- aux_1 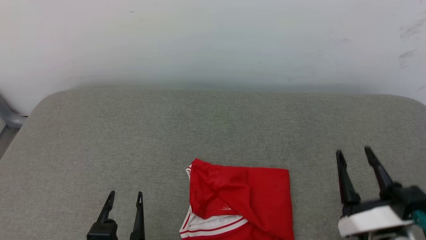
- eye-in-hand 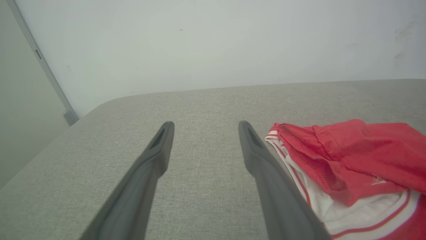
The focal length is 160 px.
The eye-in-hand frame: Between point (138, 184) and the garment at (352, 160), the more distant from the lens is the garment at (352, 160).
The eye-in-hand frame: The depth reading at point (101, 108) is 0.471 metres.
